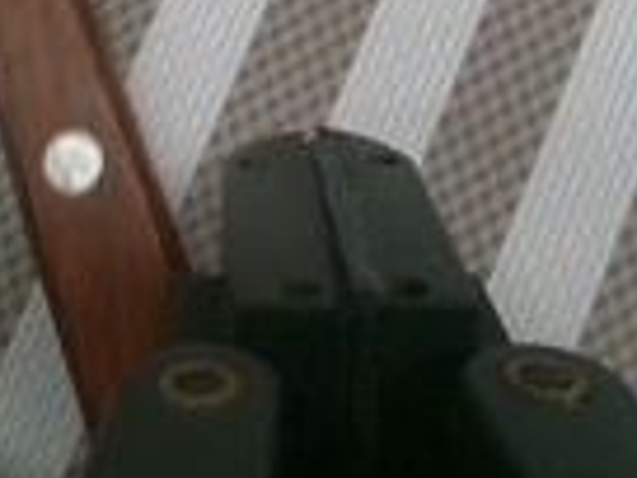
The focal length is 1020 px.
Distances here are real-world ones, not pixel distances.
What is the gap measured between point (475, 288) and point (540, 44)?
0.044 metres

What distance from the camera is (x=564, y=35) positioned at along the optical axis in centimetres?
11.5

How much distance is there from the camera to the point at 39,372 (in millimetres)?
109

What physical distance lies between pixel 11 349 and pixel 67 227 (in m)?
0.017

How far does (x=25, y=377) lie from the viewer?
0.358ft

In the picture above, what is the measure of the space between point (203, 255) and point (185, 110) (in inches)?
0.85

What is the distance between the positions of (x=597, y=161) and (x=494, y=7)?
0.067 feet

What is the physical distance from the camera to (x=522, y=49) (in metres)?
0.115

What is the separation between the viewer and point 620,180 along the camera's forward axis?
11.4 cm

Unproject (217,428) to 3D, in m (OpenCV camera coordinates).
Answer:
(-0.007, 0.012, 0.067)

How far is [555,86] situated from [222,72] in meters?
0.037

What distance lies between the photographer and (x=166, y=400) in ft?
0.229

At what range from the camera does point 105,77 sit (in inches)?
4.11

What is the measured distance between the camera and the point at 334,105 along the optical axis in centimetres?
11.3

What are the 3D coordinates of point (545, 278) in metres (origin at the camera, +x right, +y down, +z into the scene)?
(0.024, 0.004, 0.113)

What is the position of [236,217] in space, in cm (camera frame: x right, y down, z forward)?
(-0.7, -0.2, 8.6)

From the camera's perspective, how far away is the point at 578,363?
7.7 cm
